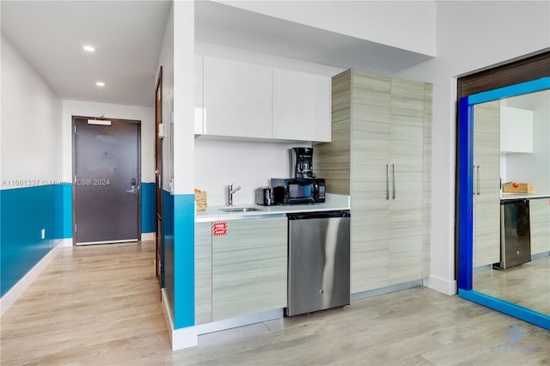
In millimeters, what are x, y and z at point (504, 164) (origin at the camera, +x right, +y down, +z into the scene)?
(1988, -160, 2650)

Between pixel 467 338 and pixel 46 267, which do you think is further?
pixel 46 267

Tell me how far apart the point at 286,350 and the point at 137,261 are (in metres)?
2.89

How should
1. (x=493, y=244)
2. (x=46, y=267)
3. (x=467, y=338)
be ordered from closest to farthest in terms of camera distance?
(x=467, y=338)
(x=493, y=244)
(x=46, y=267)

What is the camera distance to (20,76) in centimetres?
311

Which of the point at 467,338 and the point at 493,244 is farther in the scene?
the point at 493,244

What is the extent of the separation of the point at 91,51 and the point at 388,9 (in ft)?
9.72

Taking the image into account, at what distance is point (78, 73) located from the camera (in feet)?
12.2

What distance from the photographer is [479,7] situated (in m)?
2.76

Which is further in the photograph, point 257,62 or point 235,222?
point 257,62

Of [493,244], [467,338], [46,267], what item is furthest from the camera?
[46,267]

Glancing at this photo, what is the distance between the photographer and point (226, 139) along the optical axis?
115 inches

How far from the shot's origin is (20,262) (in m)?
3.07

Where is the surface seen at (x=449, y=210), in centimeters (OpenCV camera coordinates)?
(174, 28, 307)

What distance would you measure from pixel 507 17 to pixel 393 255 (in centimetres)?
228

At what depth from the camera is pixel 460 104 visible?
2977 mm

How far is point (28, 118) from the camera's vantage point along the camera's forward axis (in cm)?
335

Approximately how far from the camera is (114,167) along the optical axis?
5277 mm

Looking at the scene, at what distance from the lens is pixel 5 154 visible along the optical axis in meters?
2.72

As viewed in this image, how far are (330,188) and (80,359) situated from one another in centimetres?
238

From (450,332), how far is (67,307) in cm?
324

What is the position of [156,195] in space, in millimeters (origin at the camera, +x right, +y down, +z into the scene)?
(-1426, 150, 3699)

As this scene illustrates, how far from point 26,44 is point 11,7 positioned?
2.42 ft
